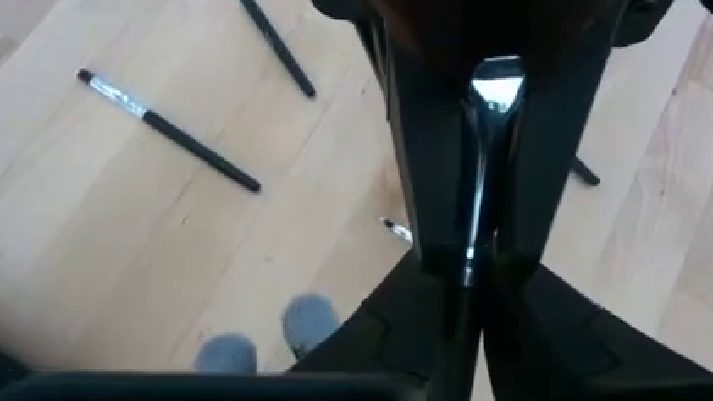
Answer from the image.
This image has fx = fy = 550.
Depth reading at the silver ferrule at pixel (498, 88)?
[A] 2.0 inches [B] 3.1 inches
B
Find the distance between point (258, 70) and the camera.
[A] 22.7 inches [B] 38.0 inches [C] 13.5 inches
C
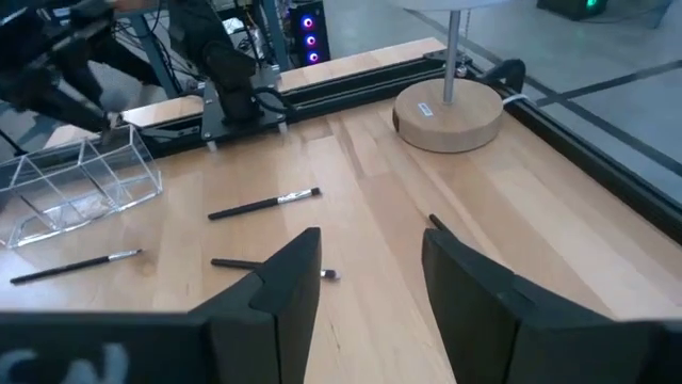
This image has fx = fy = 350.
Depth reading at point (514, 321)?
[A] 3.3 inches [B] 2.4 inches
B
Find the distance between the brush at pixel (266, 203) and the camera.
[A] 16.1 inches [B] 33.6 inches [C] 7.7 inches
A
